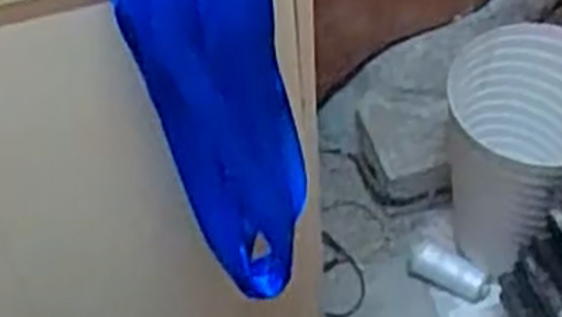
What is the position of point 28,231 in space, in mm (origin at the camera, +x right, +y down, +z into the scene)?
(-202, 59, 881)

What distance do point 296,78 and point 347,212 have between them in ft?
2.405

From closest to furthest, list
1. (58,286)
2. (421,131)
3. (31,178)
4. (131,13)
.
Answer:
1. (131,13)
2. (31,178)
3. (58,286)
4. (421,131)

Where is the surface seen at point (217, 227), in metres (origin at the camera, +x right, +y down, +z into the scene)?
(-0.050, 0.055, 0.862)

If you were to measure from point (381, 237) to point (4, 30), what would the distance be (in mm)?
915

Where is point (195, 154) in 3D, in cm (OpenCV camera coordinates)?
(-6.5, -0.3, 82.0)

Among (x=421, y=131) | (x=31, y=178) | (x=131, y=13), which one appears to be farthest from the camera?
(x=421, y=131)

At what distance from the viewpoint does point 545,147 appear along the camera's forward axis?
124.1 centimetres

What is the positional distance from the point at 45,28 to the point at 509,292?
82.6cm

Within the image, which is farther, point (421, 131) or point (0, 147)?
point (421, 131)

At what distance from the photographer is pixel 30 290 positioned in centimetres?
93.8

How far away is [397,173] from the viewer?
4.961ft

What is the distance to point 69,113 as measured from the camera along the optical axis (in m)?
0.776

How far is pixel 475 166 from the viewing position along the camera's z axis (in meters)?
1.311

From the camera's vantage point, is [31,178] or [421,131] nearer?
[31,178]

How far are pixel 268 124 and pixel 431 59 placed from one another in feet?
2.696

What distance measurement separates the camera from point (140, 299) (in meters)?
0.942

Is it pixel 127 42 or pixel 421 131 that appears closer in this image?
pixel 127 42

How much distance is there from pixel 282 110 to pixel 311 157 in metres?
0.110

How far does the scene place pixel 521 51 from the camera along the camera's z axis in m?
1.301

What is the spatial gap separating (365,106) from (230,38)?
0.895 metres

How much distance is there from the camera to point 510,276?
1354 millimetres

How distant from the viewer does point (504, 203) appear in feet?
4.244
